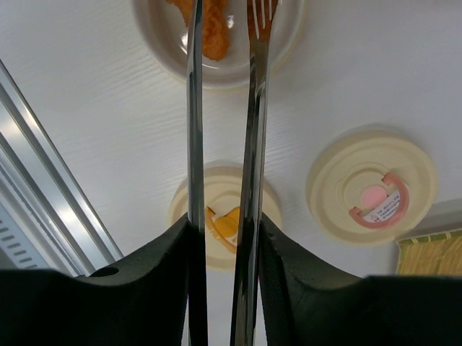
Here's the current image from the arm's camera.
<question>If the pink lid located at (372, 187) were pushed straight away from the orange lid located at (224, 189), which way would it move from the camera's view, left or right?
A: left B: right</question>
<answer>B</answer>
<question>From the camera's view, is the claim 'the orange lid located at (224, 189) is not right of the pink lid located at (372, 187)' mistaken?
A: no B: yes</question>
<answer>A</answer>
